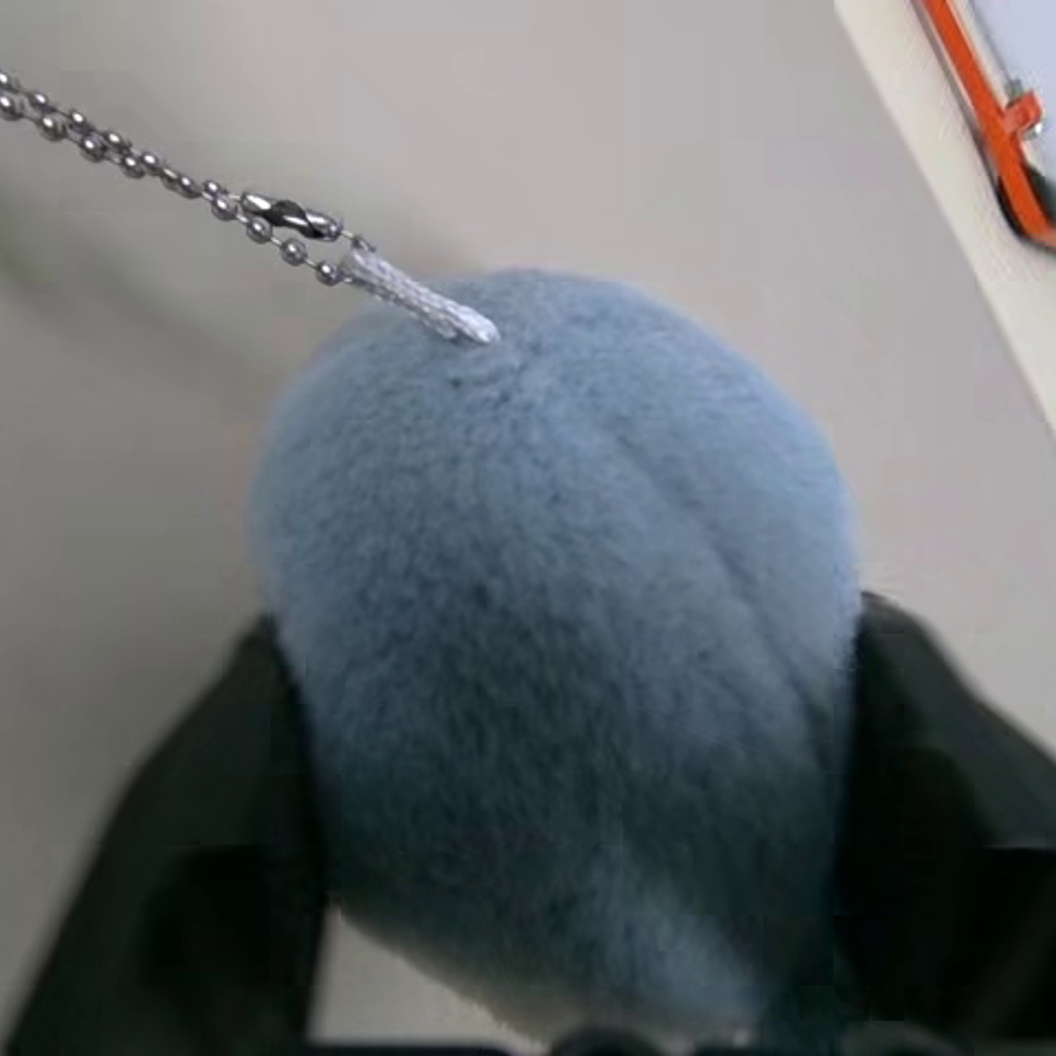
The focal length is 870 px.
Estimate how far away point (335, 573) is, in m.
0.072
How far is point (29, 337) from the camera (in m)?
0.113
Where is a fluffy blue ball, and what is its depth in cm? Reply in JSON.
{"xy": [553, 551], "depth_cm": 6.6}
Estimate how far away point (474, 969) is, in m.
0.072
